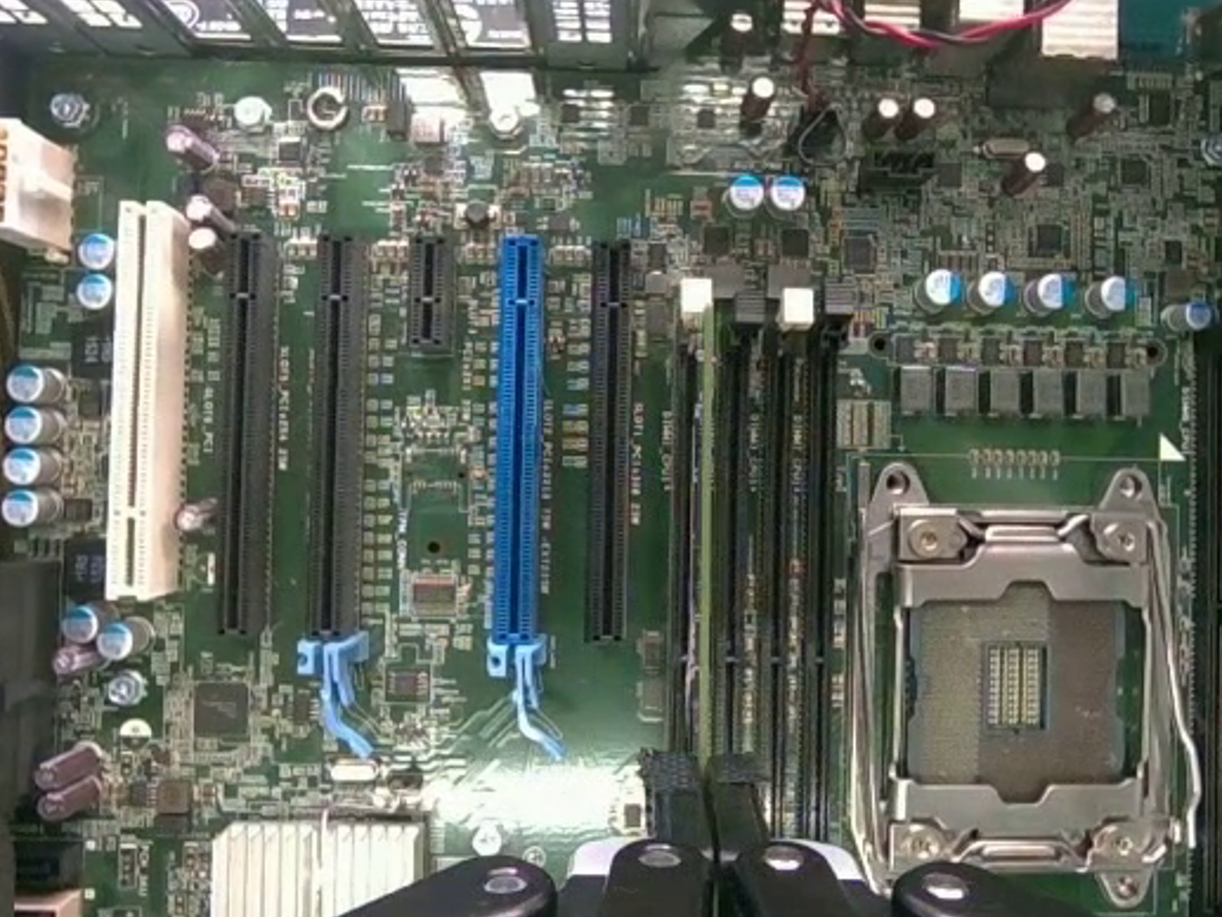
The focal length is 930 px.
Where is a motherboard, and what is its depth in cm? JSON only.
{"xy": [700, 412], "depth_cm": 21.3}
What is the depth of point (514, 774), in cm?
21.4
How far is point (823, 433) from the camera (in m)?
0.218
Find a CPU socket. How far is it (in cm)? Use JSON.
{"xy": [1022, 743], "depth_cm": 21.6}
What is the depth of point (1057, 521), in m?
0.217
